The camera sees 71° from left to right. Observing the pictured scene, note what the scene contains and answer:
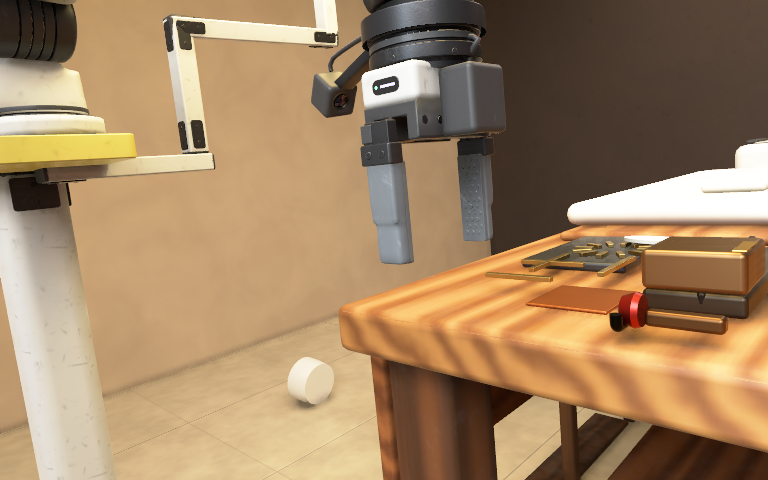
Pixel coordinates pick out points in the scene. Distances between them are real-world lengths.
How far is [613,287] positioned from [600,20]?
12.917 ft

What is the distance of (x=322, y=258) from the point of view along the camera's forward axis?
349.9 cm

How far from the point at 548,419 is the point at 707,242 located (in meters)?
1.560

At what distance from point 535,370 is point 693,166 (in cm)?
381.1

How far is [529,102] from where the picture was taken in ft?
14.553

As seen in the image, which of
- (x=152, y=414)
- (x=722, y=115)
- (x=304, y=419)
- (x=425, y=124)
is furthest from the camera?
(x=722, y=115)

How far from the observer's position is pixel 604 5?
3.912m

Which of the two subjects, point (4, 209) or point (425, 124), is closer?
point (425, 124)

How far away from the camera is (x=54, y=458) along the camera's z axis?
0.752 meters

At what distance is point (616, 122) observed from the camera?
13.076 feet

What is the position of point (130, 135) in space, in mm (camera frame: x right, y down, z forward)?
(-309, -127, 655)

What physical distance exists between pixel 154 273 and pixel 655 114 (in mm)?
3431

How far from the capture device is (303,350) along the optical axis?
9.715 ft

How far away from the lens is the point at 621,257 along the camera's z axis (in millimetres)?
726

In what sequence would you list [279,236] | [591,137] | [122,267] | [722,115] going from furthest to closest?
[591,137]
[722,115]
[279,236]
[122,267]

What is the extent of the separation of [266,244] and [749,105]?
10.350 feet

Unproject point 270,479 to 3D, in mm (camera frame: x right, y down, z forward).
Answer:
(-363, 766, 1717)

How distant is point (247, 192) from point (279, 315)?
30.27 inches

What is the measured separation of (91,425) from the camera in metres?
0.780

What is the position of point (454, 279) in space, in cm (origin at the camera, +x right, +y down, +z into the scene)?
(10.0, 5.6, 76.4)

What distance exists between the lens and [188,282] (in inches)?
112.01

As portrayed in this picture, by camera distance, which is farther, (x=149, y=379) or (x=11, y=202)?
(x=149, y=379)
